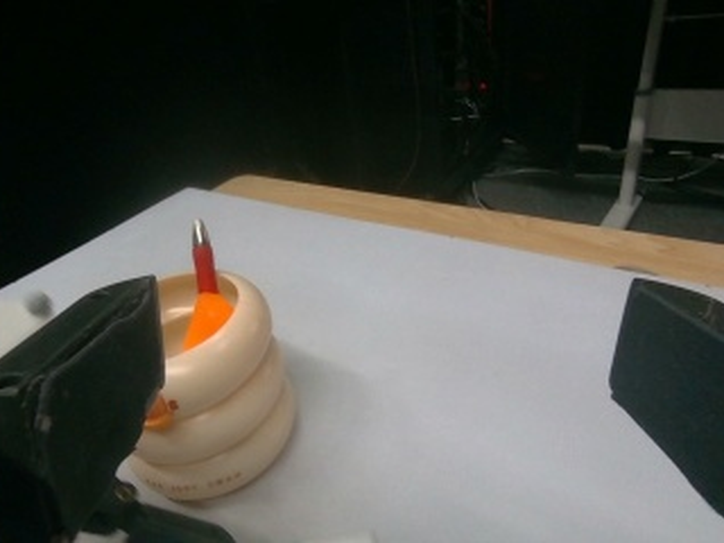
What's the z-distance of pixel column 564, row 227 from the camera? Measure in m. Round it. 0.50
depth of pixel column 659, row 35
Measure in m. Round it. 1.37
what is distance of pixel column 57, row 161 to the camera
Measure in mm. 964
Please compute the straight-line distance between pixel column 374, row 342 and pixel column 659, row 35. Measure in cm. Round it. 146
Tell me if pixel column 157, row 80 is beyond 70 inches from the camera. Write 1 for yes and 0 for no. 0
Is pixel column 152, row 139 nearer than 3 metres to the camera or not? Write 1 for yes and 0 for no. 1
